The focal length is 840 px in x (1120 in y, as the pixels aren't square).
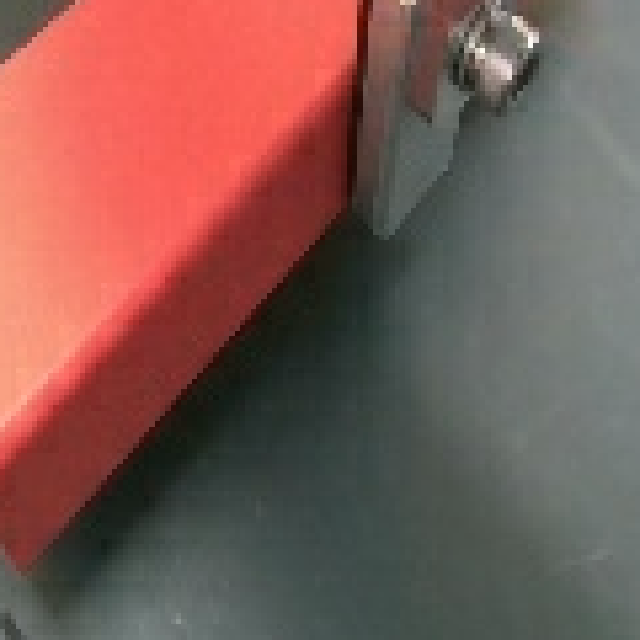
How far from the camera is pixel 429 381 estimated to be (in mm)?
149

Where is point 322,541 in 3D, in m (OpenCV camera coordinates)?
(0.000, 0.027, 0.137)

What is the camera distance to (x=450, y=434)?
0.145 meters

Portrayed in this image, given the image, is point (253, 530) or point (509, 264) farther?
point (509, 264)

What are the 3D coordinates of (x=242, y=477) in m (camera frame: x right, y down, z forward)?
(-0.013, 0.020, 0.140)

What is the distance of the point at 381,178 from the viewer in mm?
135

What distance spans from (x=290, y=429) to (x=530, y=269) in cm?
5.1

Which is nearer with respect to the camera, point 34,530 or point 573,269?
point 34,530

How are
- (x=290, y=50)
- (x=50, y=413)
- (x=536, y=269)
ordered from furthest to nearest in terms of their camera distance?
(x=536, y=269), (x=290, y=50), (x=50, y=413)

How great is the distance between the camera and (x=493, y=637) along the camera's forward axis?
0.433 feet

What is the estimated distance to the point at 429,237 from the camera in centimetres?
16.1

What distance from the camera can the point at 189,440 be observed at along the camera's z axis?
5.62 inches

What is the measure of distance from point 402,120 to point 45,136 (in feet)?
0.177

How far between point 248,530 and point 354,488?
0.018 m

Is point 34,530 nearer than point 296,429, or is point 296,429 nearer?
point 34,530

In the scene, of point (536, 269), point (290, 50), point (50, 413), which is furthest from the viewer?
point (536, 269)

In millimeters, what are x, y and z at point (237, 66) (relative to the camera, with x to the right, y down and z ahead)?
(-13, -30, 127)

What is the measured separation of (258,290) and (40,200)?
3.8 centimetres

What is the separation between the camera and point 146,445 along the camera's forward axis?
0.466ft

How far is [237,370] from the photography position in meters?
0.148

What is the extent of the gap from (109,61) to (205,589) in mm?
64

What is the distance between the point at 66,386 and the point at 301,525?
0.046 metres

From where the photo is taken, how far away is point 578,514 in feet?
0.460
